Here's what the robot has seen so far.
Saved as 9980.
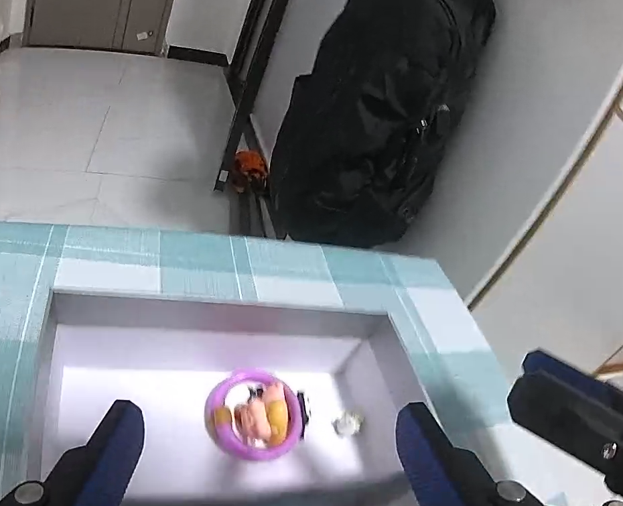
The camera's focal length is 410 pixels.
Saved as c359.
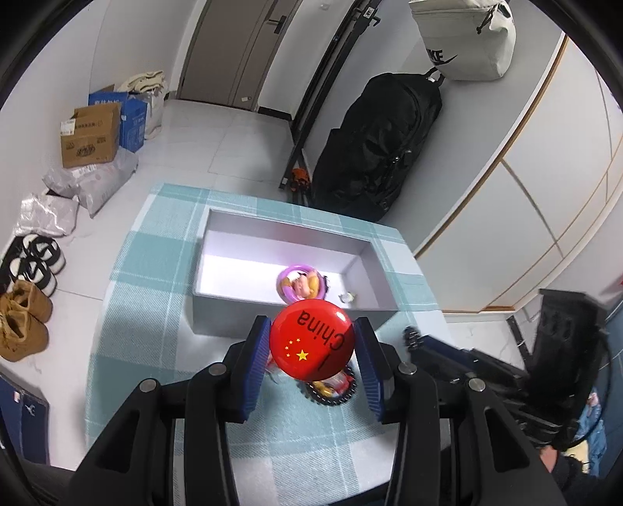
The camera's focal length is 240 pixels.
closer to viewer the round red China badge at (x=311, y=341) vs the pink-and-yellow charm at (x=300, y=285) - The round red China badge.
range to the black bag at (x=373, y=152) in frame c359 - 18.7in.
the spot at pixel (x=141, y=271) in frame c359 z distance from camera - 7.7in.
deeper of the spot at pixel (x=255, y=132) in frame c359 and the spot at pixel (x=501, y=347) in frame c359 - The spot at pixel (x=255, y=132) in frame c359.
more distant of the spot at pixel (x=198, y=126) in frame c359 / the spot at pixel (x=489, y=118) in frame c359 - The spot at pixel (x=198, y=126) in frame c359.
